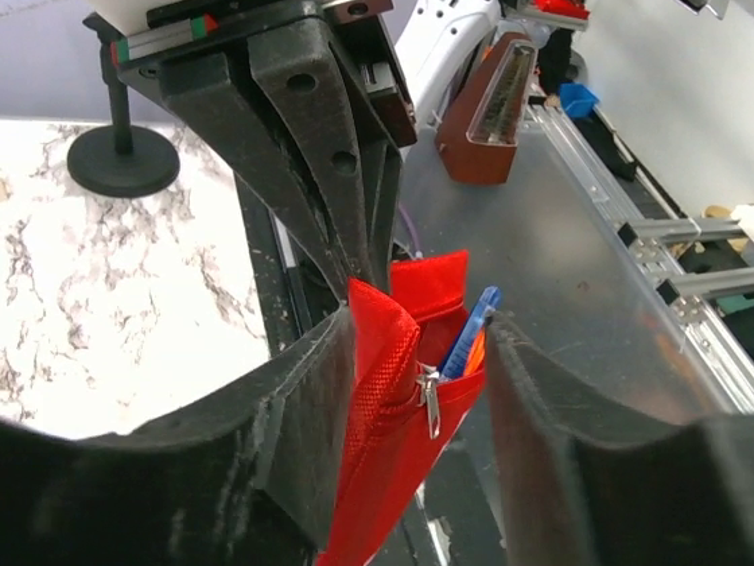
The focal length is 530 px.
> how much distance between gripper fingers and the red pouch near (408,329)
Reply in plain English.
The Euclidean distance from the gripper fingertips to the red pouch near (408,329) is 0.5 centimeters.
